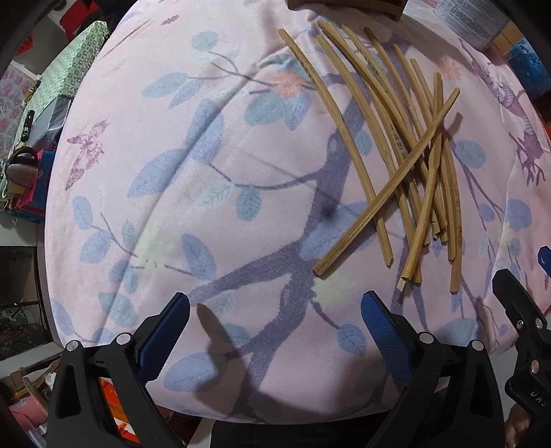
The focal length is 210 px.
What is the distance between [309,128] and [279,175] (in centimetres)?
3.9

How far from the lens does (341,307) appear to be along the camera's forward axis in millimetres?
124

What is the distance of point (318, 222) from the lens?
0.124 metres

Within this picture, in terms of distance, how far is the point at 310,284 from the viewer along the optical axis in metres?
0.124

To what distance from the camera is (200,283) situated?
0.122m

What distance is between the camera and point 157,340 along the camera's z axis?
72 mm

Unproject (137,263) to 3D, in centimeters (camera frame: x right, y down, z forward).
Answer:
(-9.5, 2.0, 12.2)

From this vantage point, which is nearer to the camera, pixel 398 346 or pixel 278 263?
pixel 398 346

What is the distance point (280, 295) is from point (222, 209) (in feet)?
0.204

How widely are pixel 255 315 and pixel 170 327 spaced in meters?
0.053

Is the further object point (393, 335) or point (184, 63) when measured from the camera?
point (184, 63)

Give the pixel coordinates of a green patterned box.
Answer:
[69, 65]

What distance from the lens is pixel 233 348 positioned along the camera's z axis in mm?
123

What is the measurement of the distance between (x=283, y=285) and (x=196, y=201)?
7.3cm

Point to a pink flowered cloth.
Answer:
(206, 172)

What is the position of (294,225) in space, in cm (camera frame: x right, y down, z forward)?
(1.0, -0.5, 12.4)

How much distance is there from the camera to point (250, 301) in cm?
12.3

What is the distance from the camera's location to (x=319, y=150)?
0.406 feet
